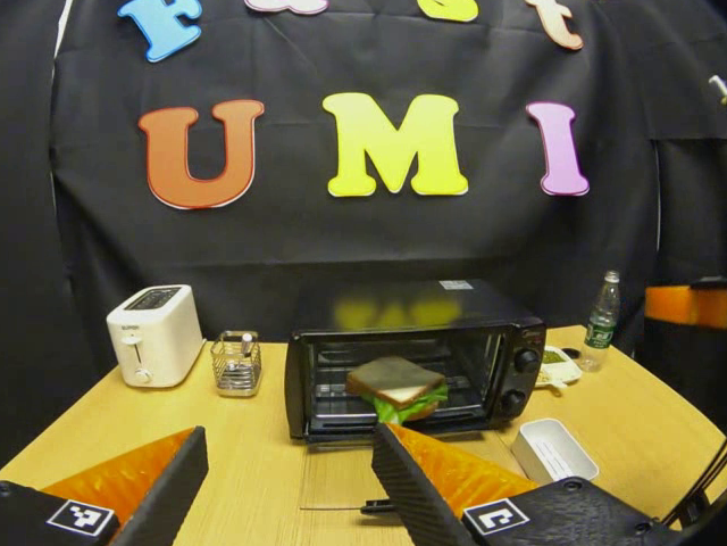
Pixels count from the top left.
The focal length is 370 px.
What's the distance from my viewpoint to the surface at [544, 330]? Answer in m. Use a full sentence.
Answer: From where the picture was taken, the surface at [544, 330] is about 0.444 m away.
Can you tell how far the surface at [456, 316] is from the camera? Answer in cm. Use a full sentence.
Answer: Measured from the camera, the surface at [456, 316] is 47.1 cm away.
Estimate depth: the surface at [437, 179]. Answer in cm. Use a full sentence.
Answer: The depth of the surface at [437, 179] is 86.9 cm.
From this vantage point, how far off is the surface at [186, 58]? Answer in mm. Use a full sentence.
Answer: The surface at [186, 58] lies at roughly 716 mm from the camera.
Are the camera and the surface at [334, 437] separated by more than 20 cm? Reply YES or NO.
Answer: YES
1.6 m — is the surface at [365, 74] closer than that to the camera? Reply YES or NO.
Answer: YES
